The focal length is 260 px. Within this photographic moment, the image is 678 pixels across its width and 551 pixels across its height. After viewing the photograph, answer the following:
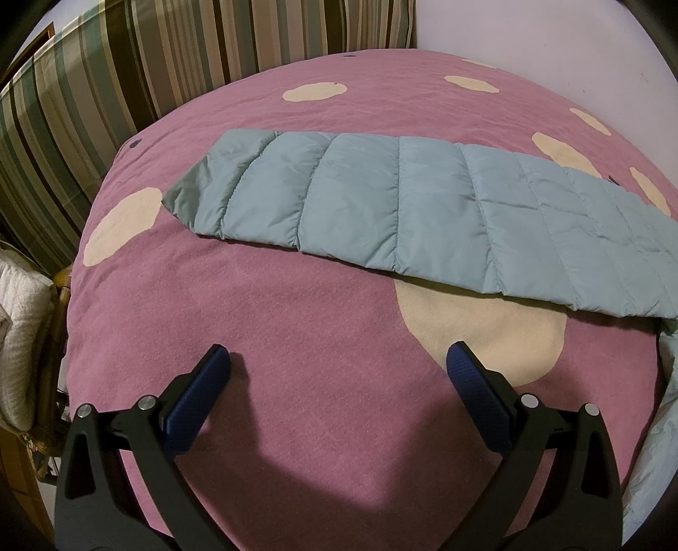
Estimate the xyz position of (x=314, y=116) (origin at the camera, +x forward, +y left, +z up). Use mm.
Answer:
(239, 26, 171)

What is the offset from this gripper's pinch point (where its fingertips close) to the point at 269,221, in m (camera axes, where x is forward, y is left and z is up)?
(0.001, 0.036, 0.064)

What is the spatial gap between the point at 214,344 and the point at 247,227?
6.5 cm

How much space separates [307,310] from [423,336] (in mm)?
50

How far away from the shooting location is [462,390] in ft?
0.27

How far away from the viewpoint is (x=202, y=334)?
0.11 m

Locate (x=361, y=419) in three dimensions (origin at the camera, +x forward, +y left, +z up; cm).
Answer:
(8.5, -0.8, -5.2)

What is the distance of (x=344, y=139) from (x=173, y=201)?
4.90 inches

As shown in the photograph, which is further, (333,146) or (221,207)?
(333,146)

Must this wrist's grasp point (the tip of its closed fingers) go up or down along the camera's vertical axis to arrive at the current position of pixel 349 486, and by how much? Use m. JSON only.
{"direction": "down", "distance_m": 0.039}

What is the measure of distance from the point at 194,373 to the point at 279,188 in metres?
0.11

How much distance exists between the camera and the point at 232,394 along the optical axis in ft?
0.30

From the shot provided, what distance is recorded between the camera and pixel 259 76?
44.3 centimetres

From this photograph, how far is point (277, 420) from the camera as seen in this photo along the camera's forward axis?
0.284 feet

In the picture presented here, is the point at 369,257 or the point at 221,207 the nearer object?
the point at 369,257

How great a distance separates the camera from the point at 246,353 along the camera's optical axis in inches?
4.05

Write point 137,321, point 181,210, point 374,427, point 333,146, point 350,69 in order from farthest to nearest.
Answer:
point 350,69 → point 333,146 → point 181,210 → point 137,321 → point 374,427

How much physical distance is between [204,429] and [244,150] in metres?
0.18

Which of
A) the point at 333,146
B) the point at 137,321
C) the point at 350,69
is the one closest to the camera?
the point at 137,321

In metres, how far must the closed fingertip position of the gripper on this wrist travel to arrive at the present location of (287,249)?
0.06

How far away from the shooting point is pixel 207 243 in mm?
141

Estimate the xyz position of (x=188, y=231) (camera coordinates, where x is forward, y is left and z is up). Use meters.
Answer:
(0.147, 0.097, 0.030)

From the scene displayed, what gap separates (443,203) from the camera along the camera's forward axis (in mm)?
128

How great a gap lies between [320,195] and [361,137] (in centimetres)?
7.5

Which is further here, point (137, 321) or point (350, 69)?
point (350, 69)

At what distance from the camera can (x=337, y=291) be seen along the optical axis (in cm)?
11.6

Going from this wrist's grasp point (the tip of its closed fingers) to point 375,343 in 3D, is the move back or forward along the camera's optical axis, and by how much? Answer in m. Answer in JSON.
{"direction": "back", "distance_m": 0.029}
